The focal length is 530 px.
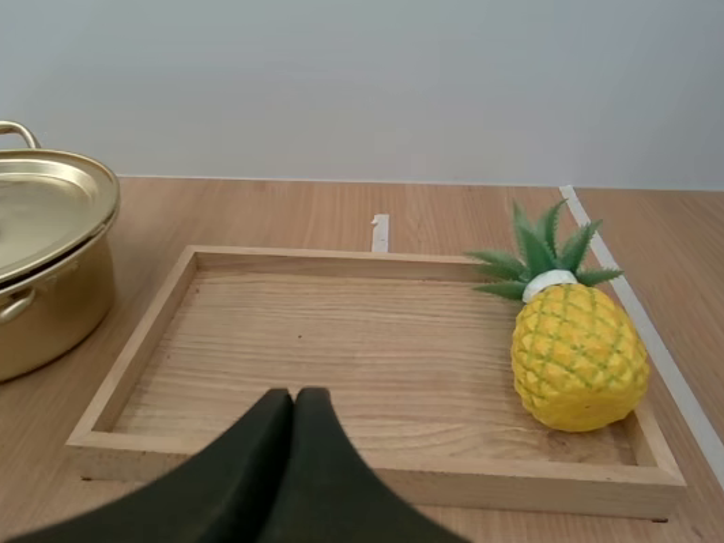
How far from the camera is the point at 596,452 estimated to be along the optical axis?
0.243 meters

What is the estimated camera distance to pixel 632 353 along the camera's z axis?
22.1 cm

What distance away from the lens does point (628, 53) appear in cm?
40.9

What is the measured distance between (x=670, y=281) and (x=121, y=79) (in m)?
0.457

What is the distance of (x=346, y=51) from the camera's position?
16.49 inches

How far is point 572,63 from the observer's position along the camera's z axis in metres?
0.415

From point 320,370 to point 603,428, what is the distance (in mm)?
144

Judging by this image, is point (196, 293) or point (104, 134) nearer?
point (196, 293)

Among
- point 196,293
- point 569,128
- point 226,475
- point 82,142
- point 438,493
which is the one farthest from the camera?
point 82,142

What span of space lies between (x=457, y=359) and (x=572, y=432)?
70 mm

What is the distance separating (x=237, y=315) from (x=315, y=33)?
0.235 m

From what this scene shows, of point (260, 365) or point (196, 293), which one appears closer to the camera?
point (260, 365)

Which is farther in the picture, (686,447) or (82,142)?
(82,142)

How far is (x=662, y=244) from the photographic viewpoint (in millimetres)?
403

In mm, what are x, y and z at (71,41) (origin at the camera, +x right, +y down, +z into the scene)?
(-239, -189, 425)

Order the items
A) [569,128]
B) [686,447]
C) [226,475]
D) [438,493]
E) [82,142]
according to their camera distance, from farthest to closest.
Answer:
[82,142], [569,128], [686,447], [438,493], [226,475]

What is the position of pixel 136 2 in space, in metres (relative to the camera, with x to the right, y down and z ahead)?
(-0.176, -0.210, 0.404)

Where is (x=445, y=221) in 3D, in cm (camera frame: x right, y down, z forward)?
(6.8, -4.1, 43.1)

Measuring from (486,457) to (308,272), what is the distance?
0.167m

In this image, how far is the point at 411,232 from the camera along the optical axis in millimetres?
417

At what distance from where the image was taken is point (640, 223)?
42.8 cm

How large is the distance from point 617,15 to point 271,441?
16.88 inches

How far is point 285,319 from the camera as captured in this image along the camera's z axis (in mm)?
319
